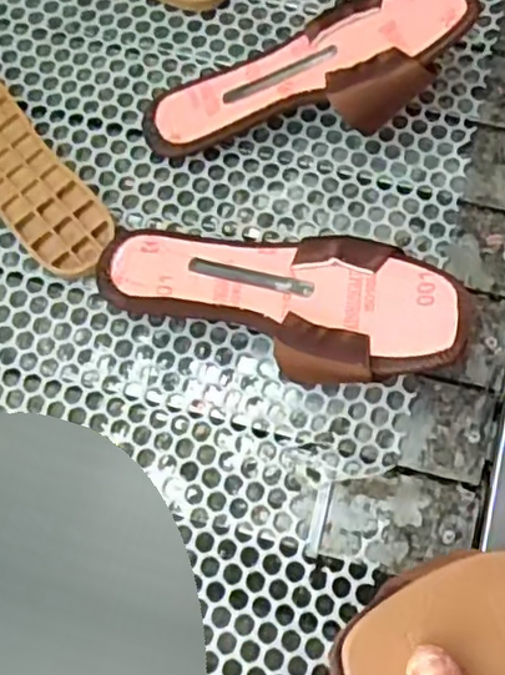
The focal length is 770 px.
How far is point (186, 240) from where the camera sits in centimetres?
52.6

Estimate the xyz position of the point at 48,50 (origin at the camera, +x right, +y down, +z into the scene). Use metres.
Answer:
(-0.158, -0.224, 0.608)

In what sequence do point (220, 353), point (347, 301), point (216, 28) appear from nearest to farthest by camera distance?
point (347, 301)
point (220, 353)
point (216, 28)

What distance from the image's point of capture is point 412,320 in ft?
1.49

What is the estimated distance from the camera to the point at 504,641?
0.35m

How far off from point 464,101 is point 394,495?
29.8 cm

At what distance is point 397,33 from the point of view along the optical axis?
516 millimetres

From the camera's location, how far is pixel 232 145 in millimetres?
574

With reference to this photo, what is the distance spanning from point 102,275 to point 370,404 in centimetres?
20.0

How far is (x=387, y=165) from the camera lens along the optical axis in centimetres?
55.6

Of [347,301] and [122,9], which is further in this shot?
[122,9]

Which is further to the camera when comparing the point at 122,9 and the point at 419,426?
the point at 122,9

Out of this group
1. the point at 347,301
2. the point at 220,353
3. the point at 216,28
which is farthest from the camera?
the point at 216,28

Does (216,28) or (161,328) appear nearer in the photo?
(161,328)

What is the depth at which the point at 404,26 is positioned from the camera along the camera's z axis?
1.695ft

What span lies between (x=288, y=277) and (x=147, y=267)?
0.10 meters

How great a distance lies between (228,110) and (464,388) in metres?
0.26

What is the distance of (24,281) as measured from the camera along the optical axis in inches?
21.89

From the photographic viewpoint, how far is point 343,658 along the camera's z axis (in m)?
0.34

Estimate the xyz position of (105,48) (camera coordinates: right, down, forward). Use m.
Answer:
(-0.114, -0.226, 0.603)

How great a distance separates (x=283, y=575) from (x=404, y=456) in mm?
107

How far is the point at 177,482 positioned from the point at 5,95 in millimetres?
318

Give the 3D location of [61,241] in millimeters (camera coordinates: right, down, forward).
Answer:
(-132, -68, 549)
